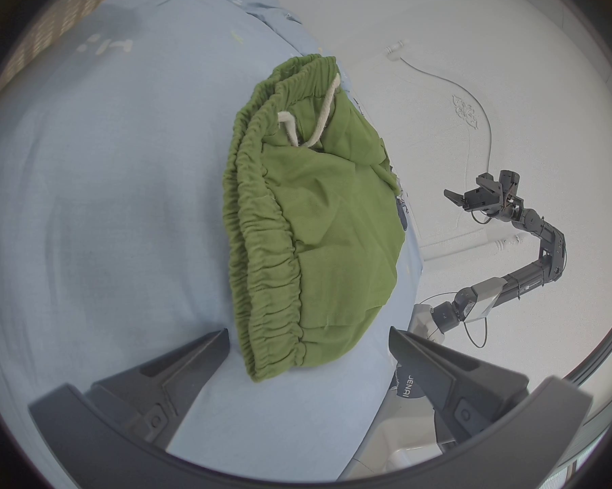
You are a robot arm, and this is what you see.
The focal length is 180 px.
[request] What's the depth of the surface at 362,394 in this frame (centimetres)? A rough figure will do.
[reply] Depth: 15 centimetres.
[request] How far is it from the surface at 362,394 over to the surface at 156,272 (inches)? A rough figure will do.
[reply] Straight line: 8 inches.
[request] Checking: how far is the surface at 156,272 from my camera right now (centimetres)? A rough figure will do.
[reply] That's 6 centimetres.
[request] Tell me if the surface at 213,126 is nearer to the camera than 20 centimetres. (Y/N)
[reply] Y
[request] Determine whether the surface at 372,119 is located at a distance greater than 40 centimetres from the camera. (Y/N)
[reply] Y
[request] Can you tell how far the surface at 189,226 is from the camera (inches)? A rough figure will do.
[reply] The depth is 3 inches.
